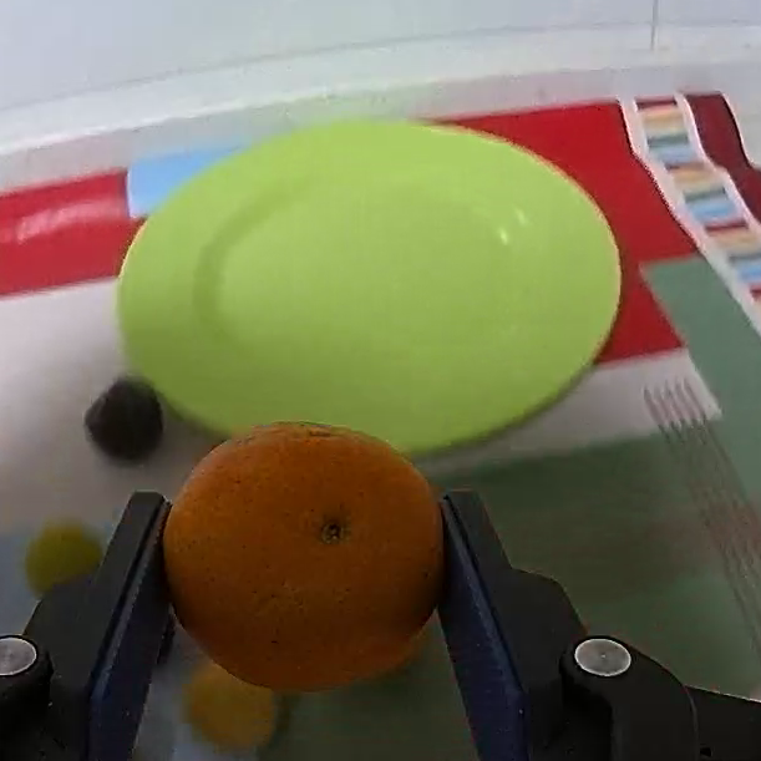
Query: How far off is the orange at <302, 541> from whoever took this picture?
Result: 9.4 cm
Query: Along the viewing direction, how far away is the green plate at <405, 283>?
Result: 33.2 cm
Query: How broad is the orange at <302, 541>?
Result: 3.8 cm
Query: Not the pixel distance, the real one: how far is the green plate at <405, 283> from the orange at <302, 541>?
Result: 24.5 cm
